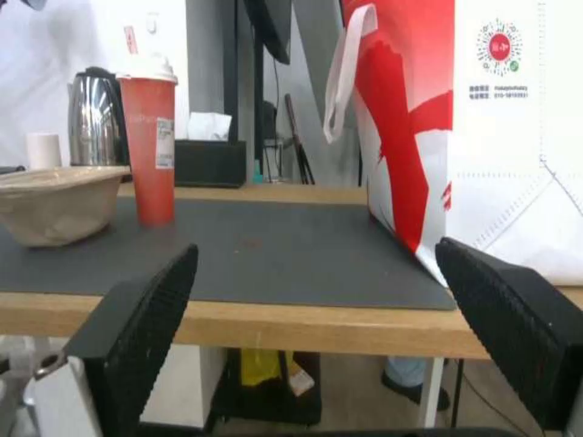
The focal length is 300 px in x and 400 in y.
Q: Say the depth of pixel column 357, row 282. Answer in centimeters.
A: 32.5
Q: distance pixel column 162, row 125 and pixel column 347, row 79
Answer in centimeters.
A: 29.0
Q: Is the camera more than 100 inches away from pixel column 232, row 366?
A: No
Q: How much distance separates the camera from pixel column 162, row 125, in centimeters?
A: 46.1
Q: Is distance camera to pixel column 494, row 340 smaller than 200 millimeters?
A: Yes
